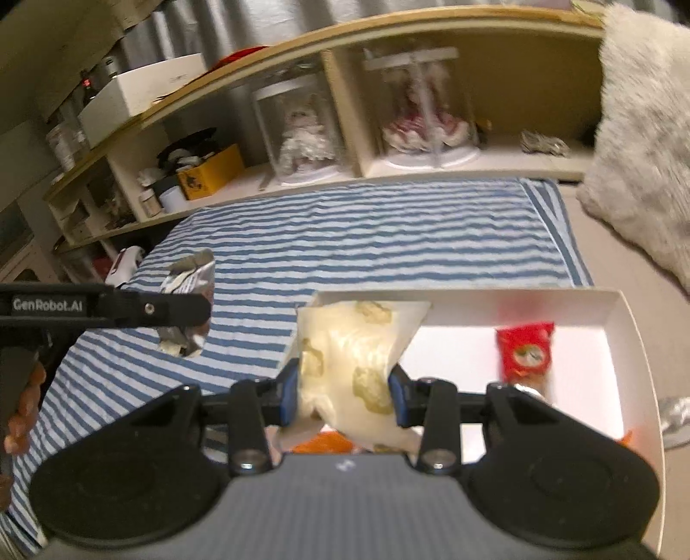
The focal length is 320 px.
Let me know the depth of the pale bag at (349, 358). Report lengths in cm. 12.3 centimeters.
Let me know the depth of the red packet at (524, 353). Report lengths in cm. 23.8 centimeters.
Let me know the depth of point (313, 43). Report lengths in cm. 40.3 centimeters.
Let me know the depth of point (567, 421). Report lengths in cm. 6.0 centimeters.
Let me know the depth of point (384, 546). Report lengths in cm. 3.6 centimeters.
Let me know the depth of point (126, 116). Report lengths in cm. 52.8 centimeters.
